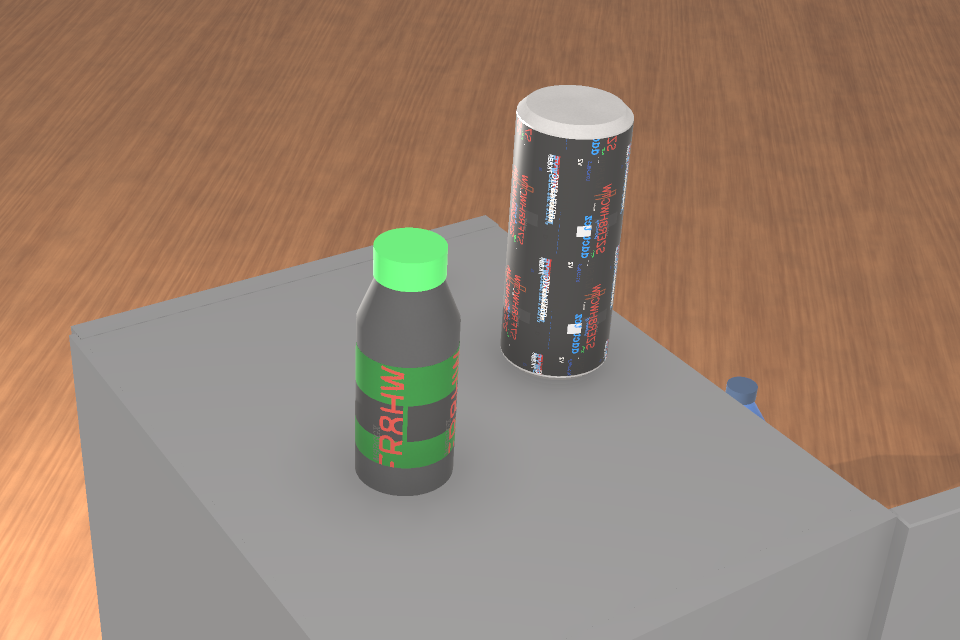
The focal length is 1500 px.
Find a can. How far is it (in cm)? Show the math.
Position in the image: (564, 229)
Endpoints: (556, 379), (577, 85)
Size in pixels = √((577 − 556)² + (379 − 85)²) = 295 px
True size ≈ 13.9 cm
Distance from the camera = focal length × true size ÷ size in pixels = 1500 × 13.9 ÷ 295 = 70.7 cm
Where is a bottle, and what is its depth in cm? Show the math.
Position in the image: (407, 366)
Endpoints: (405, 495), (410, 228)
Size in pixels = √((410 − 405)² + (495 − 228)²) = 267 px
True size ≈ 11.6 cm
Distance from the camera = focal length × true size ÷ size in pixels = 1500 × 11.6 ÷ 267 = 65.2 cm
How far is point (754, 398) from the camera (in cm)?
145.9
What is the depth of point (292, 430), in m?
0.680
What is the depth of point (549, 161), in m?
0.664
